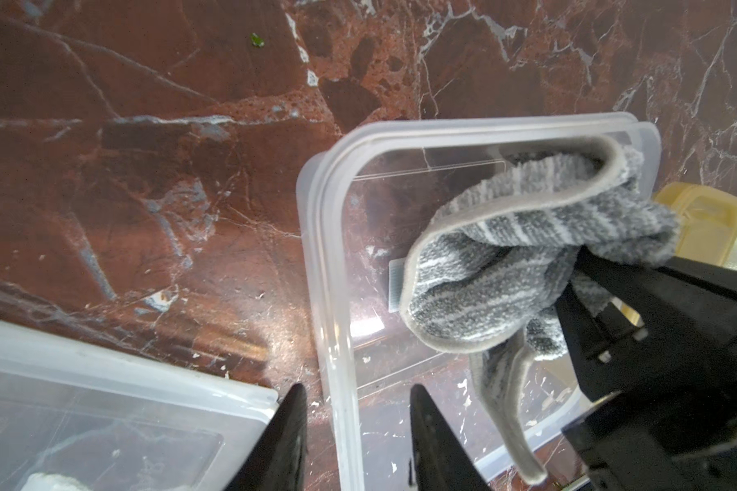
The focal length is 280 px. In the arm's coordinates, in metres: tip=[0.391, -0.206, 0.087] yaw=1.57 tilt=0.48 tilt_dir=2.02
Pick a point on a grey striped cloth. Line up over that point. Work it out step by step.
Grey striped cloth: pixel (502, 272)
Going straight down, the gripper lands at: (308, 305)
Offset right in the image ≈ 0.080 m
Offset up in the image ≈ 0.026 m
Image right, in the arm's axes = (cos(yaw), sin(yaw)) = (cos(1.57), sin(1.57)) = (0.001, 1.000)
Image up, in the arm's axes = (-sin(yaw), cos(yaw)) = (-1.000, 0.001)
Move = offset right × image right + offset up × image up = 0.080 × (0.001, 1.000) + 0.026 × (-1.000, 0.001) = (-0.026, 0.080) m
Goal = tip + move = (0.391, -0.206) + (-0.026, 0.080) = (0.365, -0.126) m
Length of the move = √((-0.026)² + 0.080²) = 0.084 m
Lined up before the move (within 0.02 m)? 0.084 ≥ 0.02, so no
